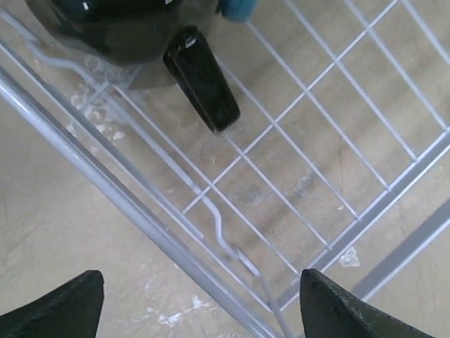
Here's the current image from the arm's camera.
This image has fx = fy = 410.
the black mug at (115, 3) left/right from fingers - left: 2.4 cm
the black mug at (115, 3) forward separation from the fingertips along the gripper's pointing direction - 4.7 cm
